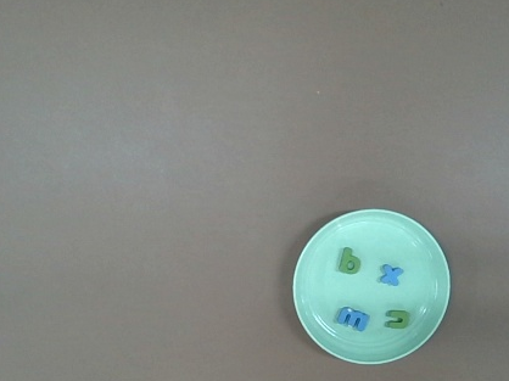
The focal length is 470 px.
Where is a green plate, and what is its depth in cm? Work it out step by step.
Location: (370, 276)
Edges: (294, 286), (449, 286)
Size in the image = 449 − 294 = 155 px
True size ≈ 19.9 cm
Distance = focal length × true size ÷ size in the image = 470 × 19.9 ÷ 155 = 60.3 cm
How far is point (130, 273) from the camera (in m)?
0.62
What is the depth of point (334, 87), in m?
0.60
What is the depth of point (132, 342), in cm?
63.2
